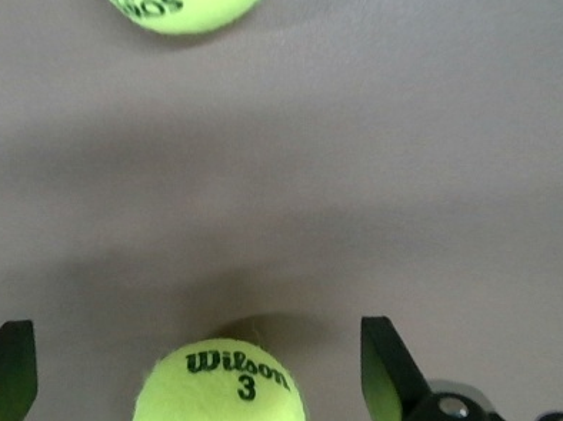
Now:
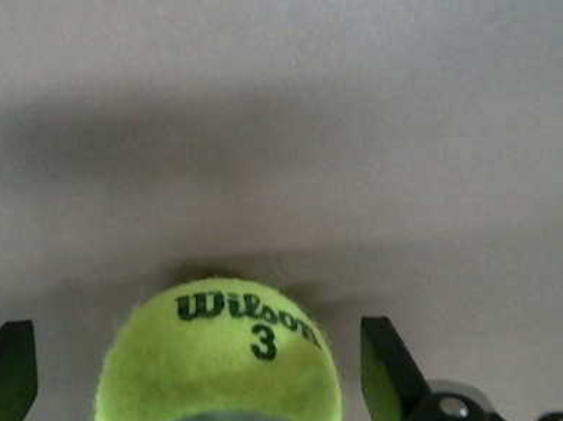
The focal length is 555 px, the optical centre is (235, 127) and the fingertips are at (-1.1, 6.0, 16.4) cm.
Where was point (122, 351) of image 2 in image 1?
[148, 395]
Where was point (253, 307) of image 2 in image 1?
[240, 362]
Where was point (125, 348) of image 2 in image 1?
[150, 393]
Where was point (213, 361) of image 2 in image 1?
[211, 402]
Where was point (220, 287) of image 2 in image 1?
[217, 347]
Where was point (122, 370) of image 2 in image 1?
[149, 409]
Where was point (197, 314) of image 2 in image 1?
[201, 368]
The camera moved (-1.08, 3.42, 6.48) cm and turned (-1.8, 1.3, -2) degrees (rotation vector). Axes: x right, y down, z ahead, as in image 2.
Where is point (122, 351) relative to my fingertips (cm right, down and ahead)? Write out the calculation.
In image 1: (148, 395)
Lens distortion: small, but the point shifts too little to triangulate reliably
Depth ≈ 14.9 cm
Right of the camera = (x - centre x) * depth / focal length = (122 - 235) * 14.9 / 555 = -3.0 cm
Down from the camera = (y - centre y) * depth / focal length = (351 - 127) * 14.9 / 555 = 6.0 cm
Offset = (right, down, depth) - fingertips = (-3.0, 6.0, 14.9) - (-1.1, 6.0, 16.4) = (-1.9, 0.0, -1.5) cm
Between the fingers? yes
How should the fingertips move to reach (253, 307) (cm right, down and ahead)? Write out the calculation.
In image 1: (240, 362)
Lens distortion: small
With the camera's turn undone = (240, 362) rotated by (1.8, -1.3, 2) degrees = (220, 342)
Parallax in y = 342 - 307 = 35 px
Pixels from centre = 342 - 127 = 215 px
Depth = (focal length * move down - pixels from centre * move ahead) / parallax = (555 * 3.42 - 215 * 6.48) / 35 = (1898.1 - 1393.2) / 35 = 504.9 / 35 = 14.4 cm
Right of the camera = (x - centre x) * depth / focal length = (253 - 235) * 14.4 / 555 = 0.5 cm
Down from the camera = (y - centre y) * depth / focal length = (307 - 127) * 14.4 / 555 = 4.7 cm
Offset = (right, down, depth) - fingertips = (0.5, 4.7, 14.4) - (-1.1, 6.0, 16.4) = (1.6, -1.3, -2.0) cm
Between the fingers? maybe
